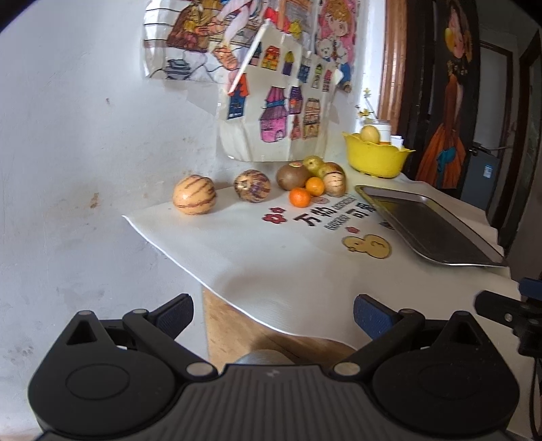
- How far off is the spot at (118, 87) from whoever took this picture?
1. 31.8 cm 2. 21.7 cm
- 2. 21.7 cm
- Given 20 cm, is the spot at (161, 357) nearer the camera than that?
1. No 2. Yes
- 2. Yes
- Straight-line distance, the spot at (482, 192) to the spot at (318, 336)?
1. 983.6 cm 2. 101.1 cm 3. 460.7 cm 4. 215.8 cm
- 4. 215.8 cm
